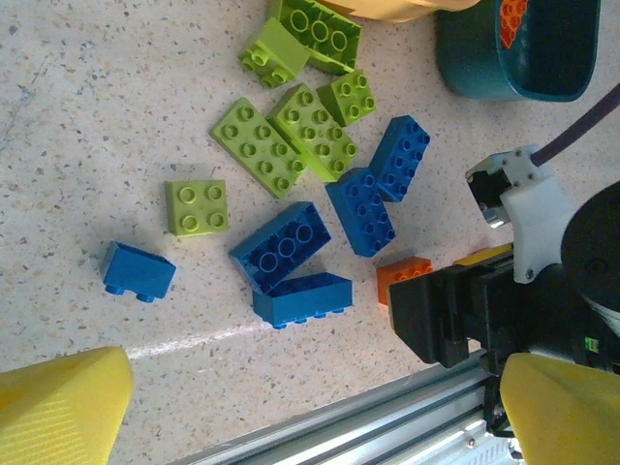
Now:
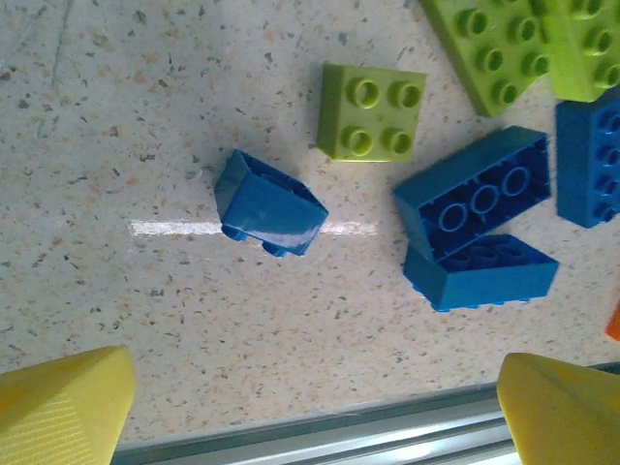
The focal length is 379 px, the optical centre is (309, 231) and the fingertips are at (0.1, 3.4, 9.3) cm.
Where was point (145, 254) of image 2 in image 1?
[50, 325]
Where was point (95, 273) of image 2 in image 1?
[8, 347]
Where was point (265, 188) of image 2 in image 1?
[130, 257]
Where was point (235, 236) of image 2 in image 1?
[116, 292]
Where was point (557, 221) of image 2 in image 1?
[357, 258]
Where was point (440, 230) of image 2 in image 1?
[262, 271]
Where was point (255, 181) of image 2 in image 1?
[122, 253]
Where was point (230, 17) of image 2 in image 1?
[98, 165]
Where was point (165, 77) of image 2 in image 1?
[58, 203]
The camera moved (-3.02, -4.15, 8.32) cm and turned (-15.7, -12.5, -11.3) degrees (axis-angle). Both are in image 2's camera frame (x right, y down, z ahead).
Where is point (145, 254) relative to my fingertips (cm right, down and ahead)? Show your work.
In image 1: (50, 325)
Lens distortion: small
Corrected for the turn = (50, 325) rotated by (15.7, 12.5, 11.3) degrees = (157, 177)
Disparity in y = 177 − 254 = -77 px
Pixels from centre = 177 − 231 = -54 px
Depth = (focal length × move down − pixels from centre × move ahead) ÷ disparity = (379 × (-4.15) − (-54) × 8.32) ÷ (-77) = (-1572.85 − (-449.28)) ÷ (-77) = -1123.57 ÷ (-77) = 14.6 cm
Right of the camera = (x − centre x) × depth ÷ focal length = (145 − 309) × 14.6 ÷ 379 = -6.3 cm
Down from the camera = (y − centre y) × depth ÷ focal length = (254 − 231) × 14.6 ÷ 379 = 0.9 cm
Offset = (right, down, depth) − fingertips = (-6.3, 0.9, 14.6) − (0.1, 3.4, 9.3) = (-6.4, -2.5, 5.3) cm
Is that point where the fingertips would close? no
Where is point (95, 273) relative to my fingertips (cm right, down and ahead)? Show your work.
In image 1: (8, 347)
Lens distortion: small
Corrected for the turn = (8, 347) rotated by (15.7, 12.5, 11.3) degrees = (125, 188)
Disparity in y = 188 − 273 = -85 px
Pixels from centre = 188 − 231 = -43 px
Depth = (focal length × move down − pixels from centre × move ahead) ÷ disparity = (379 × (-4.15) − (-43) × 8.32) ÷ (-85) = (-1572.85 − (-357.76)) ÷ (-85) = -1215.09 ÷ (-85) = 14.3 cm
Right of the camera = (x − centre x) × depth ÷ focal length = (95 − 309) × 14.3 ÷ 379 = -8.1 cm
Down from the camera = (y − centre y) × depth ÷ focal length = (273 − 231) × 14.3 ÷ 379 = 1.6 cm
Offset = (right, down, depth) − fingertips = (-8.1, 1.6, 14.3) − (0.1, 3.4, 9.3) = (-8.2, -1.8, 5.0) cm
Is that point where the fingertips would close? no
